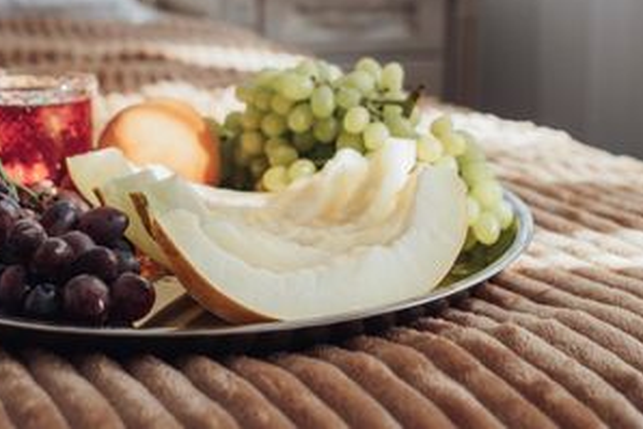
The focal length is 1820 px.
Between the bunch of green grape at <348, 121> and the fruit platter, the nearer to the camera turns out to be the fruit platter.
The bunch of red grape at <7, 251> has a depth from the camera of 103.9 centimeters.
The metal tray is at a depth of 104.7 centimeters.
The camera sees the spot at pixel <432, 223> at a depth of 108.8 centimeters.
